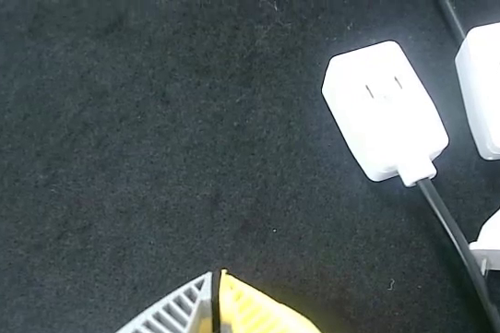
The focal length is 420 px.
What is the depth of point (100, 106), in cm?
17.9
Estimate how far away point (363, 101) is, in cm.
15.6
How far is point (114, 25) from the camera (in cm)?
19.0
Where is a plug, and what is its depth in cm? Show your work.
Pixel: (379, 101)
Opposite edges: (353, 51), (418, 180)
Span in pixels = sqrt((418 - 353)^2 + (180 - 51)^2) = 144 px
Physical span ≈ 5.5 cm
Depth = focal length * physical span / span in pixels = 420 * 5.5 / 144 = 16.0 cm
